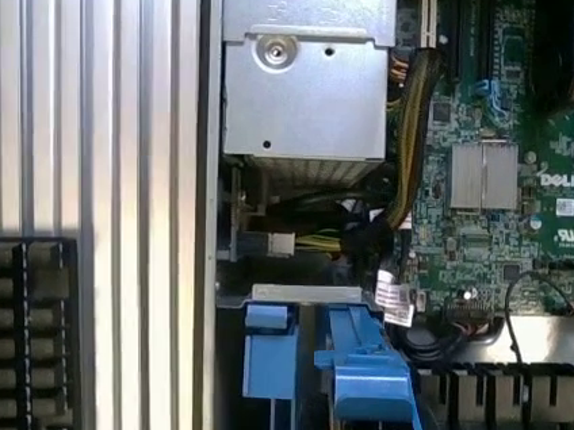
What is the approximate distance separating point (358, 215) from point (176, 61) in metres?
0.172

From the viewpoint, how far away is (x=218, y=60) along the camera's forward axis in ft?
0.678

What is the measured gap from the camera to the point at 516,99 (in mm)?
354

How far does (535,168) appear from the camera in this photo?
0.353m

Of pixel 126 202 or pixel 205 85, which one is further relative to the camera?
pixel 126 202

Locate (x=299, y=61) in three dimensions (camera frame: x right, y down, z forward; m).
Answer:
(0.005, -0.059, 0.210)

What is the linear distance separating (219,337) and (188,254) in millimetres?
182

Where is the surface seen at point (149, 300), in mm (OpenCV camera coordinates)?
(-97, 61, 382)

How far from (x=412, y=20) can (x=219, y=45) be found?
0.190 meters

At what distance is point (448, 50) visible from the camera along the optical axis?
35.2cm

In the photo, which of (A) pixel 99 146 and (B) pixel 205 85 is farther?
(A) pixel 99 146

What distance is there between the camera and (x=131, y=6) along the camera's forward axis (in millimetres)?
387

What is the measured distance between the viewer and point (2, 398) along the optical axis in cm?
34.8

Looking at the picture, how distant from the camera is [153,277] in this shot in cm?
38.2

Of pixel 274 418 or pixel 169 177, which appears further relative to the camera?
pixel 169 177

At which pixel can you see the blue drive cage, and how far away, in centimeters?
(268,350), 21.7 centimeters

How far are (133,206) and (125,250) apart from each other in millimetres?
32

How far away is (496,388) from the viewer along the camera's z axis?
276mm
